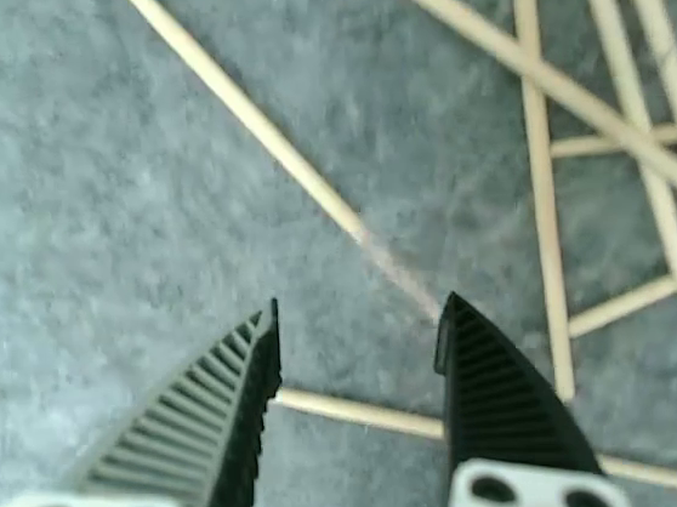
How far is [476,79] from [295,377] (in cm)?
10.9

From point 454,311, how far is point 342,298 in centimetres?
5.5

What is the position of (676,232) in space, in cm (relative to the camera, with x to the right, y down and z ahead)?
(10.1, -0.6, 16.3)

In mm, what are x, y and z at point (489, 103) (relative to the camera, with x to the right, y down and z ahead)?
(42, -41, 151)

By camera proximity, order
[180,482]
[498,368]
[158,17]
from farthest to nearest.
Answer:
[158,17] > [498,368] > [180,482]

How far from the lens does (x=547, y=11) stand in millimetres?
143

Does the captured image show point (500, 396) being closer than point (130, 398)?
Yes

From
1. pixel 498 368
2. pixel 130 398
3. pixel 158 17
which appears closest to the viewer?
pixel 498 368

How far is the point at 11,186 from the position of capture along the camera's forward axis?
161 millimetres

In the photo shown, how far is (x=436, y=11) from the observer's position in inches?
5.62

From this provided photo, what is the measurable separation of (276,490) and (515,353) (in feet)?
0.426

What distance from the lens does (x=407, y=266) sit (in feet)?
0.556

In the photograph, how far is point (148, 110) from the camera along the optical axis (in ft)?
0.502

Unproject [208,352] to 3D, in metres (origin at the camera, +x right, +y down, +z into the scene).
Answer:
(-0.026, 0.020, 0.110)

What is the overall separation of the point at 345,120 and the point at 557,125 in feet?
0.194

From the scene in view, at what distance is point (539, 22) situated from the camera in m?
0.144

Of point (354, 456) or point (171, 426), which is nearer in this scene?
point (171, 426)

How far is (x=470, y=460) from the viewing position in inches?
3.36

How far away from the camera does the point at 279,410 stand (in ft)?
0.623

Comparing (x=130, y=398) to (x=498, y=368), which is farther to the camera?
(x=130, y=398)

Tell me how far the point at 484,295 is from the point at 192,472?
0.378 feet

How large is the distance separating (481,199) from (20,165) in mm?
134

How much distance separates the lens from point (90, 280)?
0.172 m
